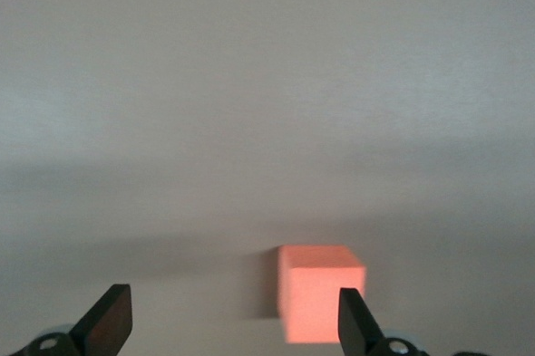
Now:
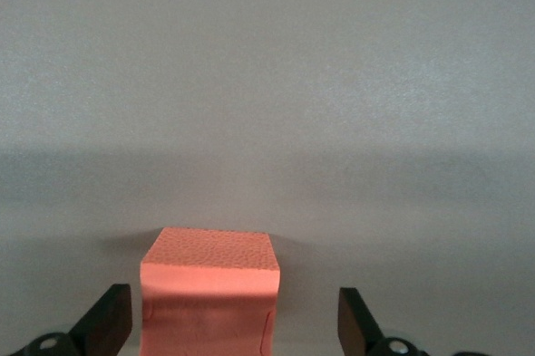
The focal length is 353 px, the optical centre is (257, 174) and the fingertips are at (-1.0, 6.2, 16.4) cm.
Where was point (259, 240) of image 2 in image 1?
[344, 249]
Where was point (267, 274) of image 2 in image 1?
[355, 271]
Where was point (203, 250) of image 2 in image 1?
[314, 258]
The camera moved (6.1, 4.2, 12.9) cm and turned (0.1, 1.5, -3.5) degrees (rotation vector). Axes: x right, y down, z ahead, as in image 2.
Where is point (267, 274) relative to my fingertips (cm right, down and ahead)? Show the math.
Same point in image 1: (355, 271)
Lens distortion: small
Without the rotation = (355, 271) rotated by (-0.1, -1.5, 3.5) degrees = (339, 277)
Disparity in x = 339 - 267 = 72 px
Pixels from centre = 339 - 257 = 82 px
Depth = (focal length × move right - pixels from centre × move ahead) / disparity = (353 × 6.1 - 82 × 12.9) / 72 = (2153.3 - 1057.8) / 72 = 1095.5 / 72 = 15.2 cm
Right of the camera = (x - centre x) × depth / focal length = (267 - 257) × 15.2 / 353 = 0.4 cm
Down from the camera = (y - centre y) × depth / focal length = (274 - 174) × 15.2 / 353 = 4.3 cm
Offset = (right, down, depth) - fingertips = (0.4, 4.3, 15.2) - (-1.0, 6.2, 16.4) = (1.4, -1.9, -1.2) cm
Between the fingers? no
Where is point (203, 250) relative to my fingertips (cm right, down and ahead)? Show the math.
Same point in image 1: (314, 258)
Lens distortion: small
Without the rotation = (314, 258) rotated by (-0.1, -1.5, 3.5) degrees = (299, 261)
Disparity in x = 299 - 203 = 96 px
Pixels from centre = 299 - 257 = 42 px
Depth = (focal length × move right - pixels from centre × move ahead) / disparity = (353 × 6.1 - 42 × 12.9) / 96 = (2153.3 - 541.8) / 96 = 1611.5 / 96 = 16.8 cm
Right of the camera = (x - centre x) × depth / focal length = (203 - 257) × 16.8 / 353 = -2.6 cm
Down from the camera = (y - centre y) × depth / focal length = (250 - 174) × 16.8 / 353 = 3.6 cm
Offset = (right, down, depth) - fingertips = (-2.6, 3.6, 16.8) - (-1.0, 6.2, 16.4) = (-1.6, -2.6, 0.4) cm
Between the fingers? no
